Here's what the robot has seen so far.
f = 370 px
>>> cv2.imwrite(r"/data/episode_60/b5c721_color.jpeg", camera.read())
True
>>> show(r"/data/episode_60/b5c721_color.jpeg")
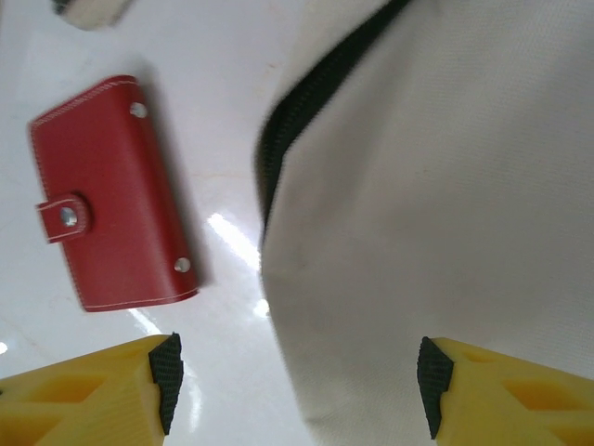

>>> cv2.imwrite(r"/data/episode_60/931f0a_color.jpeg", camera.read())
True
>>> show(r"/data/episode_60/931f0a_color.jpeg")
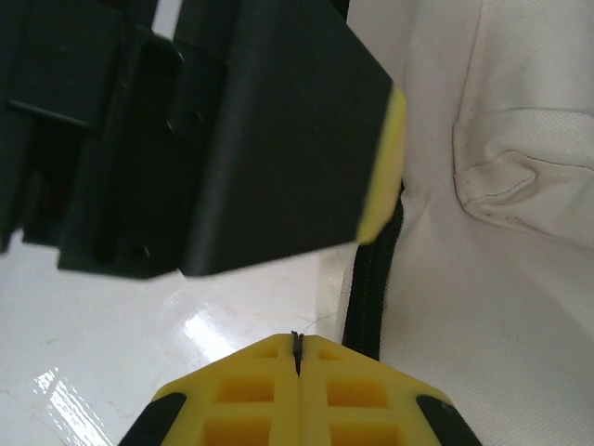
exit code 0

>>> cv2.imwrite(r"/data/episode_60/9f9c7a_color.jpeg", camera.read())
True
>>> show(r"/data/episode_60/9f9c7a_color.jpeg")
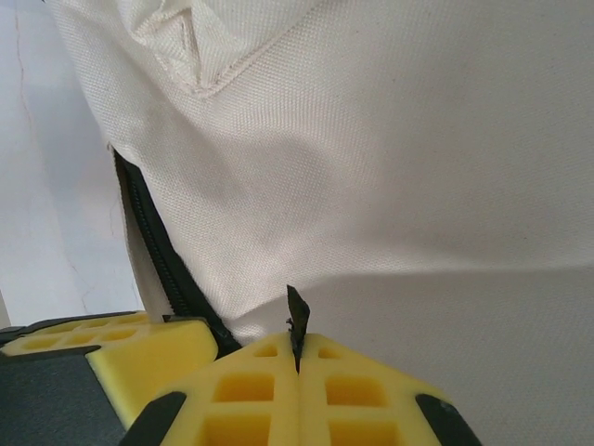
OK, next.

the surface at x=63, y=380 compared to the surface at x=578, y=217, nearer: surface at x=63, y=380
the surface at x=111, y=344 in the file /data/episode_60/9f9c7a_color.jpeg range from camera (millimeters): 114
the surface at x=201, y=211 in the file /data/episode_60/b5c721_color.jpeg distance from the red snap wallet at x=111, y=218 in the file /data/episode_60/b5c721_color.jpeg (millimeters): 44
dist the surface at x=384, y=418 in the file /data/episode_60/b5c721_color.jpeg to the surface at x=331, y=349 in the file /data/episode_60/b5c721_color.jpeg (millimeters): 37
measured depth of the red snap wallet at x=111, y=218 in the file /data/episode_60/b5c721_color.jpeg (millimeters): 174
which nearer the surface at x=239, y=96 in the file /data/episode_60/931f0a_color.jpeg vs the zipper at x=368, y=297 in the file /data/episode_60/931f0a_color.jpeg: surface at x=239, y=96 in the file /data/episode_60/931f0a_color.jpeg
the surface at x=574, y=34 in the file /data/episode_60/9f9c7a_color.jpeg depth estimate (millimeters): 121
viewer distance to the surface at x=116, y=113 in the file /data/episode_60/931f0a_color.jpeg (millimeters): 60
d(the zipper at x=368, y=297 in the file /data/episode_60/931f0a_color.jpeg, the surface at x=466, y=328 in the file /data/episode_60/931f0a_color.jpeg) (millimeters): 56
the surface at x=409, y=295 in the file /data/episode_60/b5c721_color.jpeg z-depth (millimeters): 145
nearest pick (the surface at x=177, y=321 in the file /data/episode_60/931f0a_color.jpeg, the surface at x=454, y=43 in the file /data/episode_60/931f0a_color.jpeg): surface at x=454, y=43 in the file /data/episode_60/931f0a_color.jpeg
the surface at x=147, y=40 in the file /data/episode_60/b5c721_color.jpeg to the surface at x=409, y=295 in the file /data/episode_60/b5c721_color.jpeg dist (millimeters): 162
